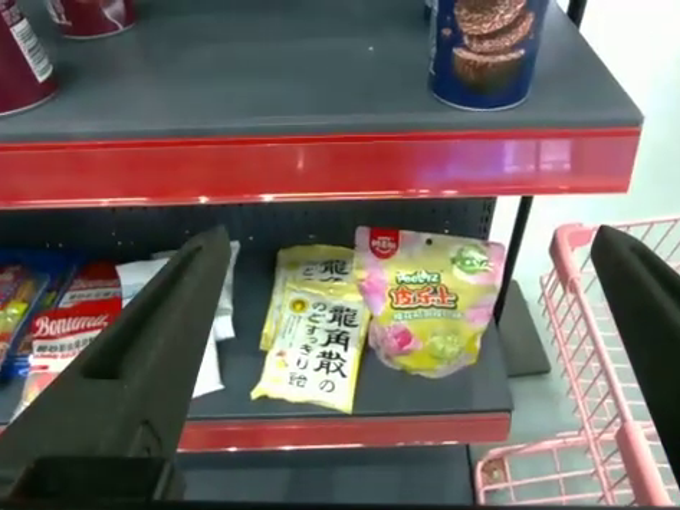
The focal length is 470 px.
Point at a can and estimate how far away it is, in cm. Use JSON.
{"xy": [483, 29], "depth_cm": 25.7}
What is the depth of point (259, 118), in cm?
28.8
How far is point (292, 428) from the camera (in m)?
0.601
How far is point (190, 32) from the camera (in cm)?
40.3
